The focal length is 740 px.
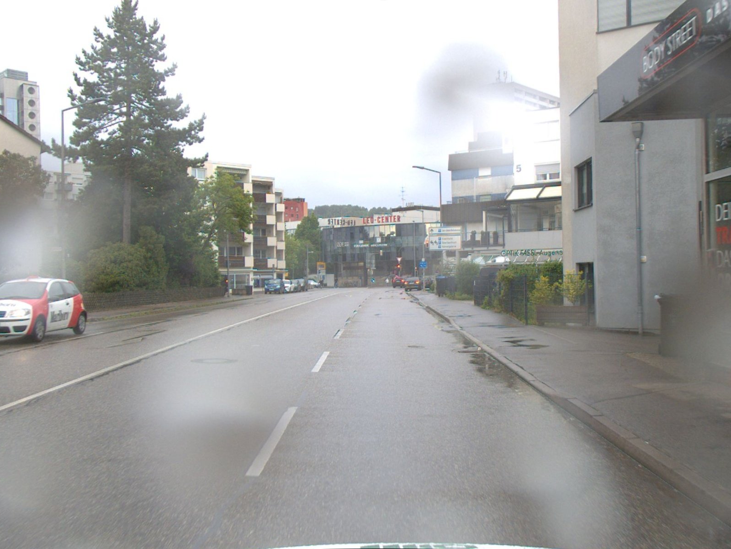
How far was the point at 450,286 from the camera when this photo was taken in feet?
156

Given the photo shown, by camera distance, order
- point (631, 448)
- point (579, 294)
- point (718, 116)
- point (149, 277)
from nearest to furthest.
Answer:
1. point (631, 448)
2. point (718, 116)
3. point (579, 294)
4. point (149, 277)

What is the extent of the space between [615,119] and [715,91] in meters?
1.26

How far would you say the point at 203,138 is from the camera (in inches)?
1678

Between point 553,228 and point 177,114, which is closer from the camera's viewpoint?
point 177,114

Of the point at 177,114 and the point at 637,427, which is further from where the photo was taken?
the point at 177,114

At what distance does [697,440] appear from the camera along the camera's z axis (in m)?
6.10

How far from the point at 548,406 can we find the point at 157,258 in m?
37.0

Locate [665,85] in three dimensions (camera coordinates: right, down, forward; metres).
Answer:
(3.13, -1.88, 7.64)

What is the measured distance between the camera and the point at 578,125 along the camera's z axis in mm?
22057

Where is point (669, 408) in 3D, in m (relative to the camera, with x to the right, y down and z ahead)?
(3.07, 1.29, 7.41)

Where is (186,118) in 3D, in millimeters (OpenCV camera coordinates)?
(-10185, -8424, 42079)

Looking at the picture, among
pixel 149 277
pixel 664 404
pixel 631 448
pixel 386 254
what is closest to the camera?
pixel 631 448

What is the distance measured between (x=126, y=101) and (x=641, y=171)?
1191 inches

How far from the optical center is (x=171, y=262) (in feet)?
152

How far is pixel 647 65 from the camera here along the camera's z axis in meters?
7.73

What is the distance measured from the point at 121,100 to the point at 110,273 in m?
9.15

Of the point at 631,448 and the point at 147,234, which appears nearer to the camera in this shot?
the point at 631,448

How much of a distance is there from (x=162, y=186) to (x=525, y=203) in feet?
82.7

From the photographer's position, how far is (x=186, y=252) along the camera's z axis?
156 ft

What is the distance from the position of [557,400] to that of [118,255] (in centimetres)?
3466

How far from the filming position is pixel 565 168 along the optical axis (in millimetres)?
24571

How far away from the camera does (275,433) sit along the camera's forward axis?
7.13 m
